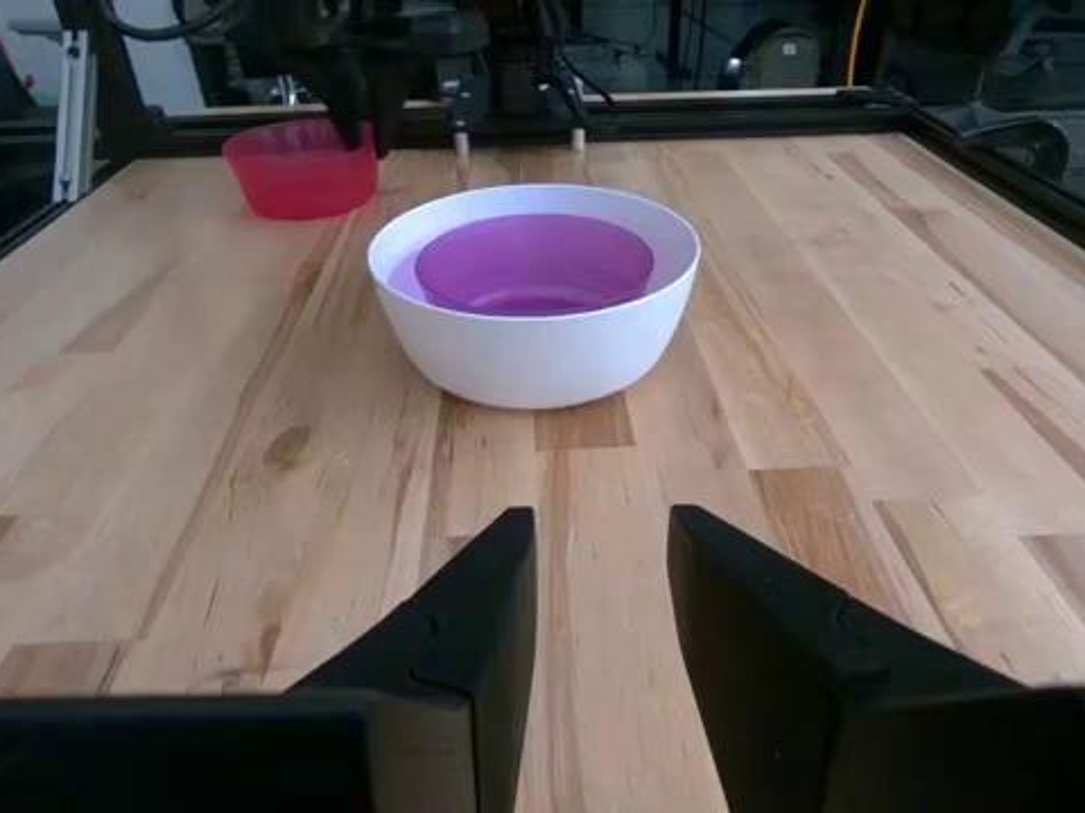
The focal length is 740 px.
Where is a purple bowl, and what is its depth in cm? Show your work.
Location: (521, 263)
Edges: (417, 265), (652, 265)
Span in pixels = 652 − 417 = 235 px
Actual span ≈ 12.4 cm
Distance = focal length × actual span ÷ span in pixels = 740 × 12.4 ÷ 235 = 39.0 cm
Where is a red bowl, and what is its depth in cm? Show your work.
Location: (306, 179)
Edges: (231, 169), (376, 169)
Span in pixels = 376 − 231 = 145 px
Actual span ≈ 10.4 cm
Distance = focal length × actual span ÷ span in pixels = 740 × 10.4 ÷ 145 = 53.1 cm
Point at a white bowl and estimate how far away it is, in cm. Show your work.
Location: (525, 362)
Edges: (380, 296), (688, 296)
Span in pixels = 688 − 380 = 308 px
Actual span ≈ 13.8 cm
Distance = focal length × actual span ÷ span in pixels = 740 × 13.8 ÷ 308 = 33.2 cm
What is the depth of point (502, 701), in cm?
7.1
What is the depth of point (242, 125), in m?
0.723
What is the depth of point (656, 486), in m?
0.304
